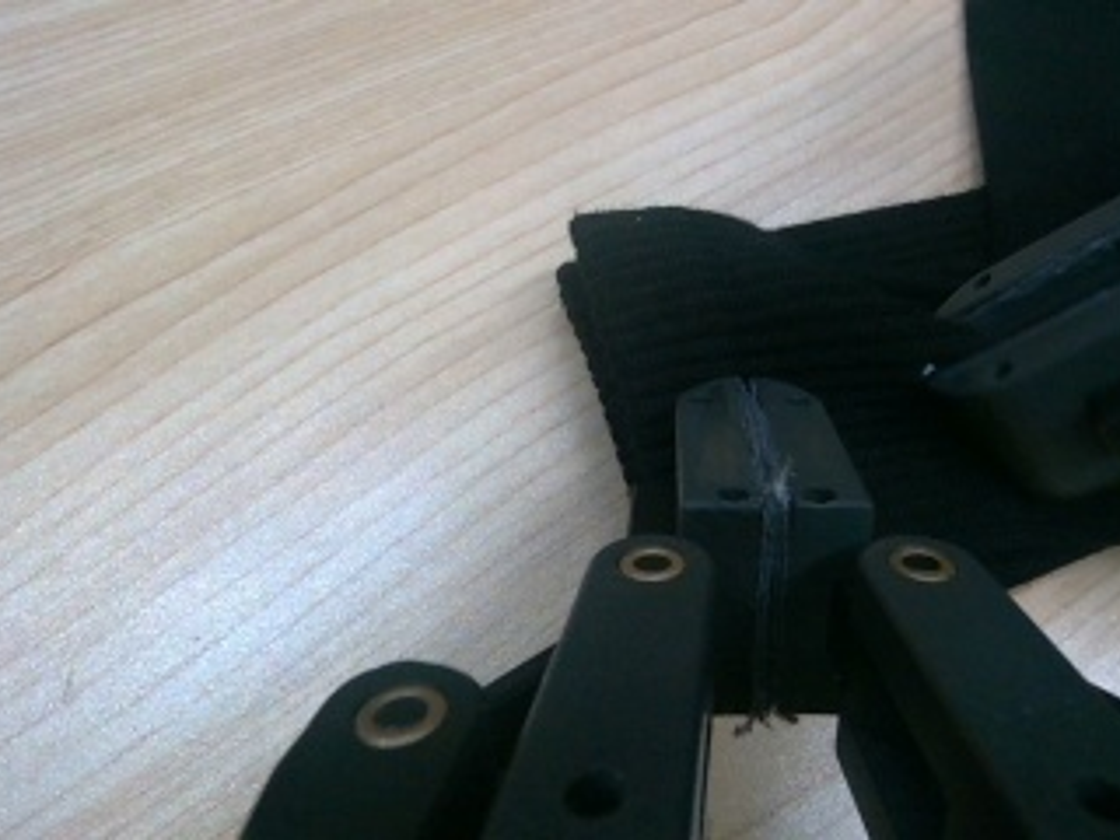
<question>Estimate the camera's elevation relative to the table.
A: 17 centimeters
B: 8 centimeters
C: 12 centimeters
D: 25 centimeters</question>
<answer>C</answer>
